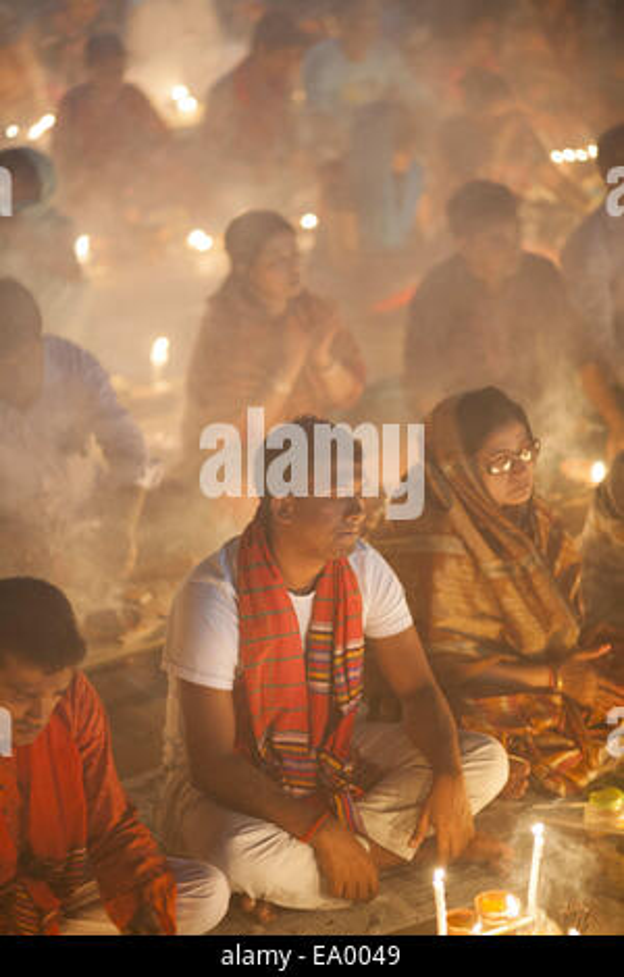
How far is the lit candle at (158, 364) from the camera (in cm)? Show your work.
Edges: (159, 336), (159, 386)
True size ≈ 21.8 cm
Apparent size = 386 − 336 = 50 px
Focal length ≈ 1030 px
Depth = focal length × true size / apparent size = 1030 × 21.8 / 50 = 449.1 cm
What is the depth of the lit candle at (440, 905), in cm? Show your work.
Edges: (439, 866), (441, 935)
True size ≈ 19.9 cm
Apparent size = √((441 − 439)² + (935 − 866)²) = 69 px
Depth = focal length × true size / apparent size = 1030 × 19.9 / 69 = 297.1 cm
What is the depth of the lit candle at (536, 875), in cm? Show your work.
Edges: (539, 821), (532, 917)
True size ≈ 29.9 cm
Apparent size = √((539 − 532)² + (917 − 821)²) = 96 px
Depth = focal length × true size / apparent size = 1030 × 29.9 / 96 = 320.8 cm
